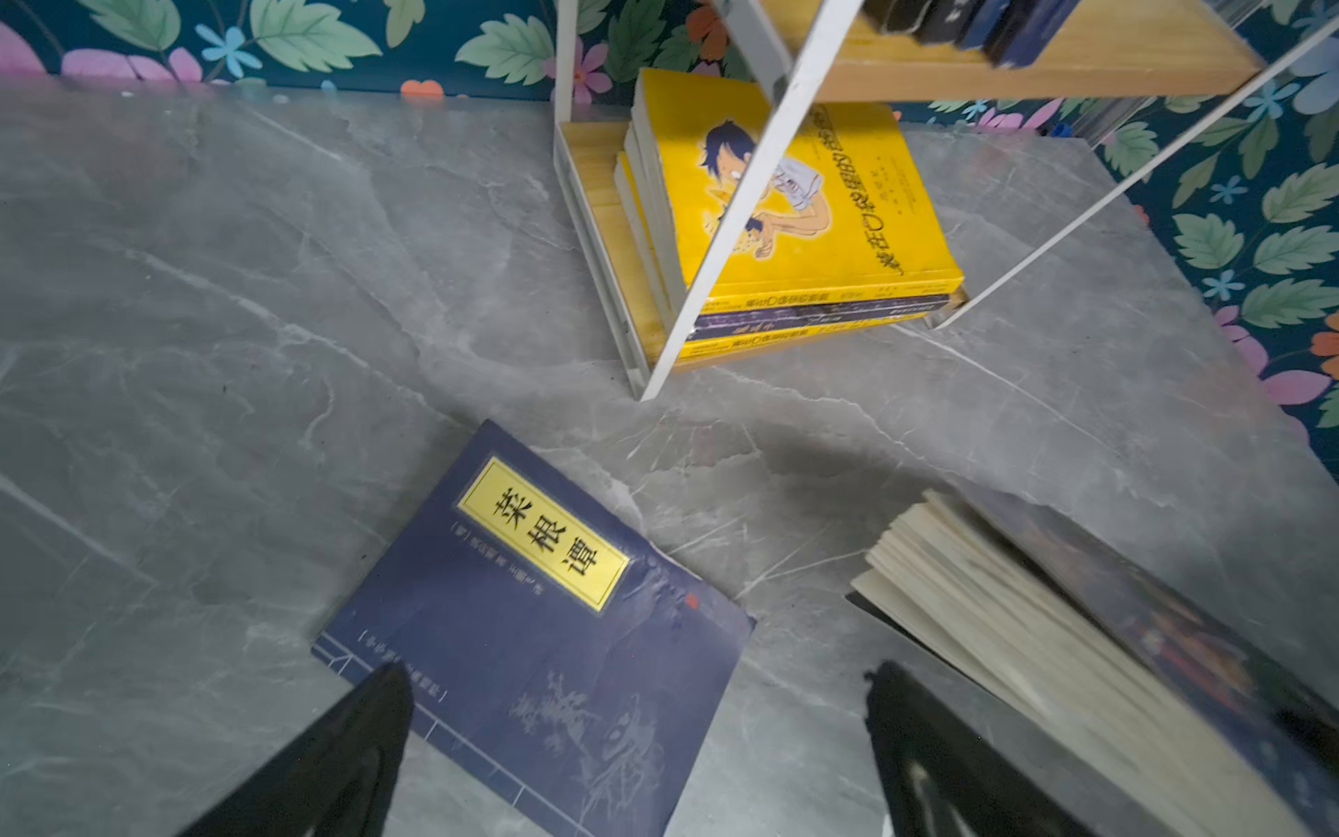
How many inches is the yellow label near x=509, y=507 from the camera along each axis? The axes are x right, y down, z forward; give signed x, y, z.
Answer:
(-2.8, 1.6, 9.9)
